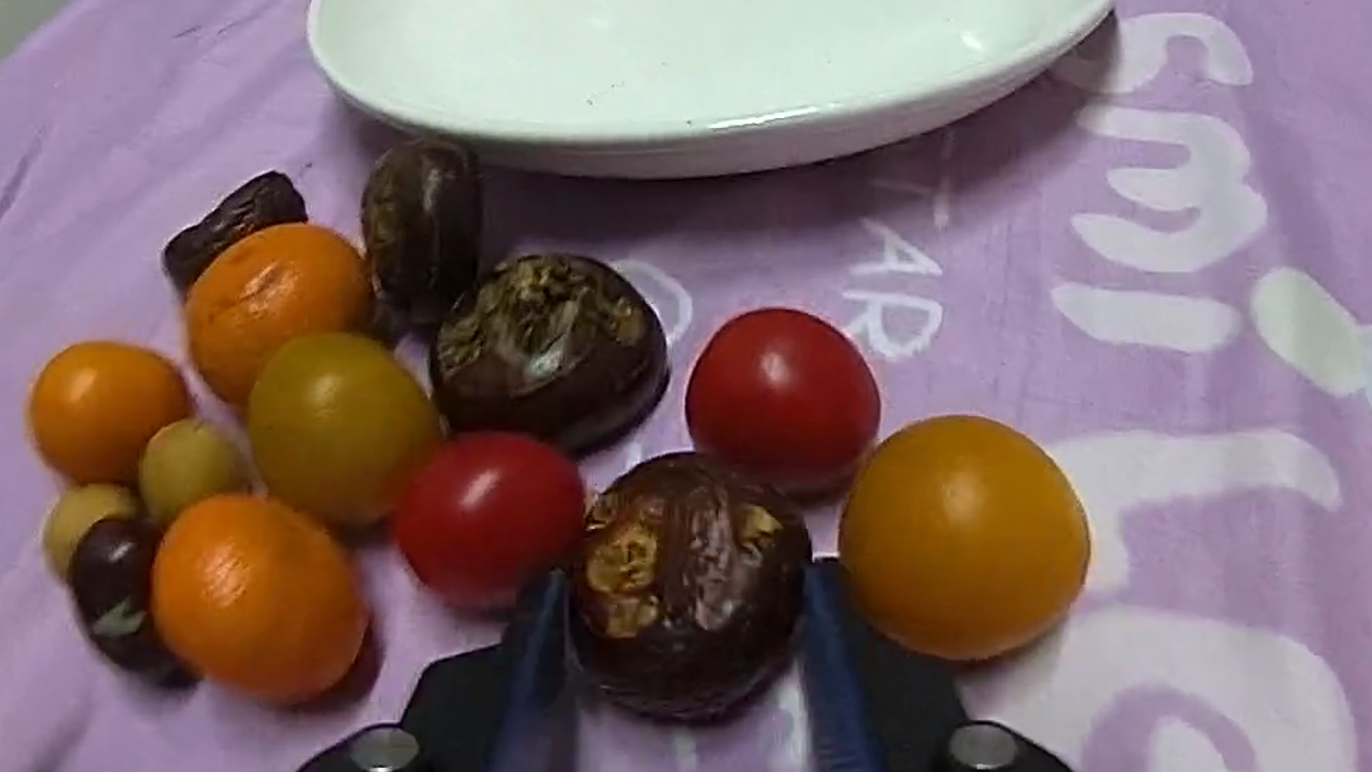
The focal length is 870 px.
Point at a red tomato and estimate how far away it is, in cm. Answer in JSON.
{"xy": [487, 519], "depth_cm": 13.1}
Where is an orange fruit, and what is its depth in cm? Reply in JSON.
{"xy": [965, 536], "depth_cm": 10.9}
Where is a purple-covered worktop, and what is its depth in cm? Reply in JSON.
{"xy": [1330, 153], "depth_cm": 17.9}
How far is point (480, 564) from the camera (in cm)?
13.1
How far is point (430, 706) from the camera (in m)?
0.082
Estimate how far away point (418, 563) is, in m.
0.134
